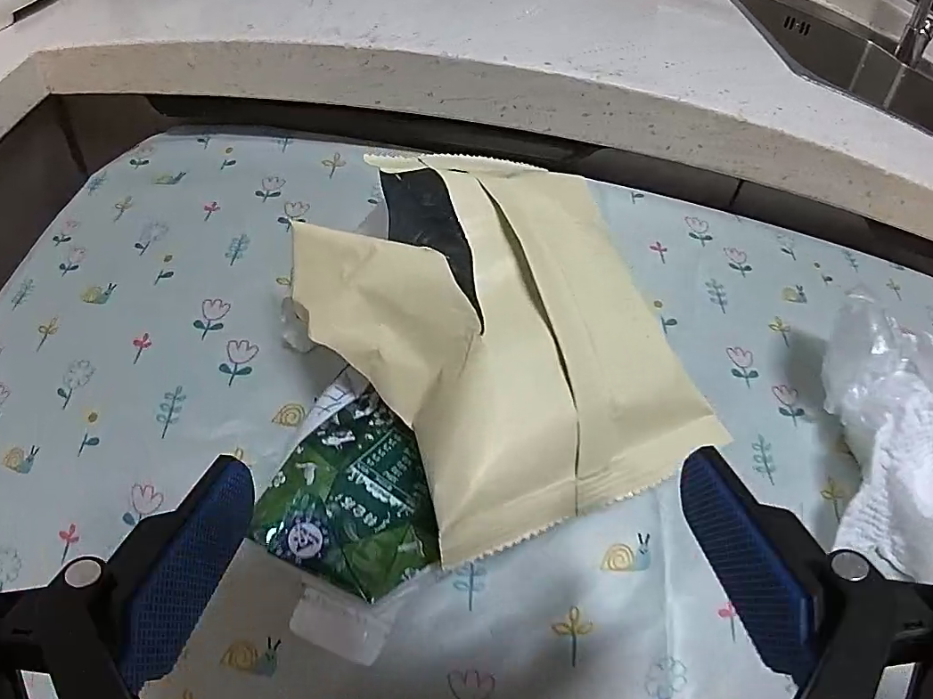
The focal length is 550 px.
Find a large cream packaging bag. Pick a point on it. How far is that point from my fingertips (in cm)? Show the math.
Where the fingertips would meet: at (462, 439), depth ≈ 13.1 cm
Large cream packaging bag: at (547, 408), depth ≈ 14.5 cm
Forward = object depth − fingertip depth = 14.5 − 13.1 = 1.4 cm
Right of the fingertips ≈ 2.3 cm
Down from the fingertips ≈ -0.5 cm
Total distance = √(forward² + right² + down²) = √(1.4² + 2.3² + (-0.5)²) = 2.7 cm
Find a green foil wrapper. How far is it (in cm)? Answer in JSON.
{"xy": [349, 512], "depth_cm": 14.5}
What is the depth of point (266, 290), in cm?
24.8
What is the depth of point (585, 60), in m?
0.291
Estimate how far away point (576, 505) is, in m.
0.149
